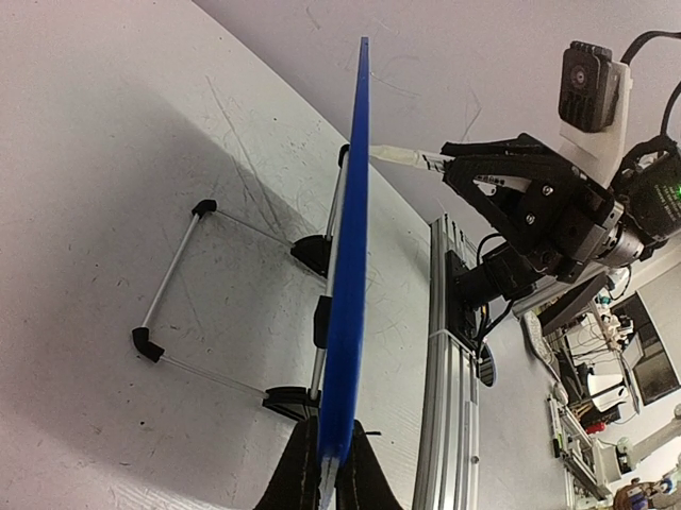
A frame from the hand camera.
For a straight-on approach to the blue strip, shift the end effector 0.002 meters to the right and 0.046 meters up.
